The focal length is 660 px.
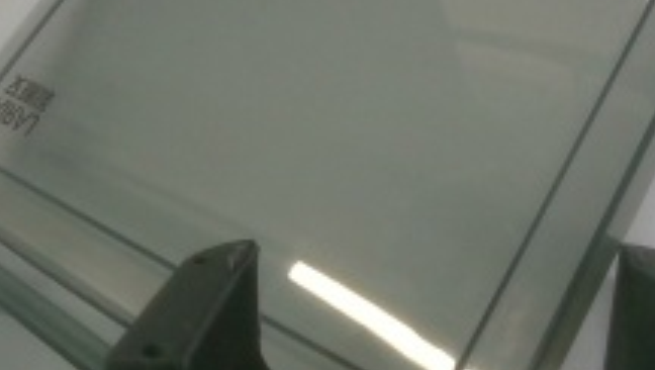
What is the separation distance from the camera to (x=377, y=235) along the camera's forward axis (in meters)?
0.136

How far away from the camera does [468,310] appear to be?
120mm

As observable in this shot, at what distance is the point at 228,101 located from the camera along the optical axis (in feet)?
0.574

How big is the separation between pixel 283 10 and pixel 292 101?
2.9 centimetres

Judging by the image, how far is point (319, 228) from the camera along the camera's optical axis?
0.144 meters

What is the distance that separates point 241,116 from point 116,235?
0.152ft

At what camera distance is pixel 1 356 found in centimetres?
13.8

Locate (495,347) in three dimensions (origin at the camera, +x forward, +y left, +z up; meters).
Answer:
(0.115, -0.030, -0.029)

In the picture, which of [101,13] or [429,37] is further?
[101,13]

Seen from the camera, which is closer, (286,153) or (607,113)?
(607,113)

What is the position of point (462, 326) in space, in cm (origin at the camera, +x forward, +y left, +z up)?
(11.9, -2.5, -2.6)

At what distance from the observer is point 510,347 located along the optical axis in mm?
113

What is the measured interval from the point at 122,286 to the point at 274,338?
5.4 centimetres

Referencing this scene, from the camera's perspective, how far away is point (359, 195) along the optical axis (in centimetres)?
14.3

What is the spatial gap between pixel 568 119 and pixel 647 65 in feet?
0.056

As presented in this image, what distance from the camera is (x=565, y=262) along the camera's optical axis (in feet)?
0.344

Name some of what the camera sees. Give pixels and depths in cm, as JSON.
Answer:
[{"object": "lid", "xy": [341, 92], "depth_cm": 15.6}]
